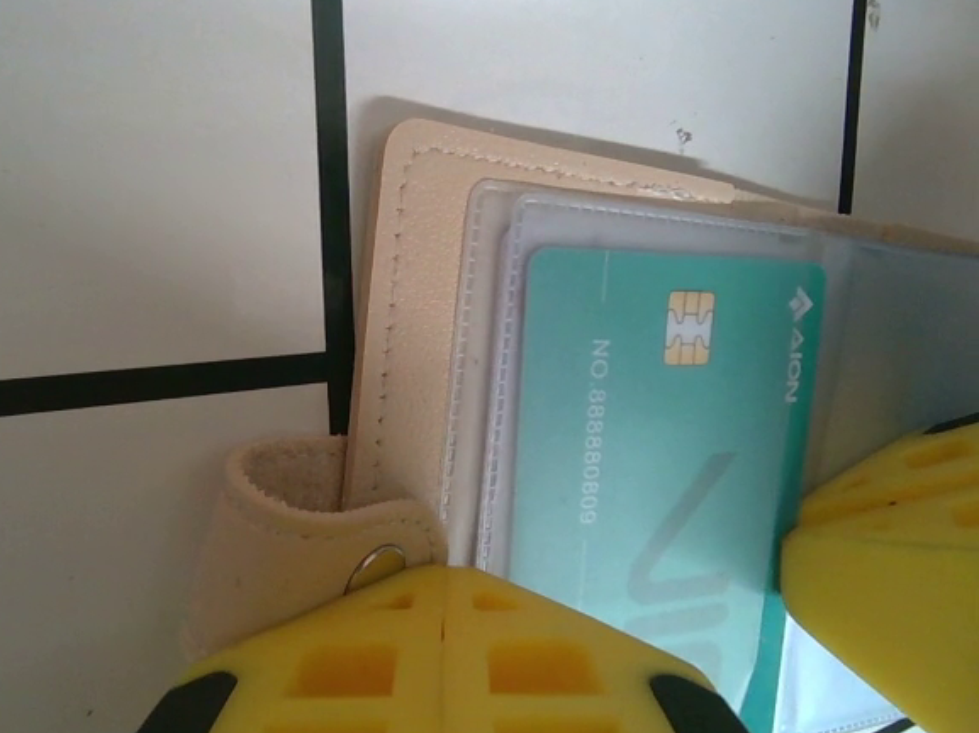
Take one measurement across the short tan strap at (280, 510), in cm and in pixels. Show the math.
Physical size ≈ 2.1 cm
Edges: (254, 444), (319, 605)
Apparent size = √((319 − 254)² + (605 − 444)²) = 174 px
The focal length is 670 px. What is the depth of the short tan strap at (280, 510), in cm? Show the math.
Distance from the camera = focal length × physical size ÷ apparent size = 670 × 2.1 ÷ 174 = 8.1 cm
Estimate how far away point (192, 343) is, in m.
0.079
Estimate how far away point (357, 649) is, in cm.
7.1
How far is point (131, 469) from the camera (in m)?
0.078
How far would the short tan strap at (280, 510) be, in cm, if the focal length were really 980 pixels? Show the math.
Distance from the camera = focal length × physical size ÷ apparent size = 980 × 2.1 ÷ 174 = 11.8 cm
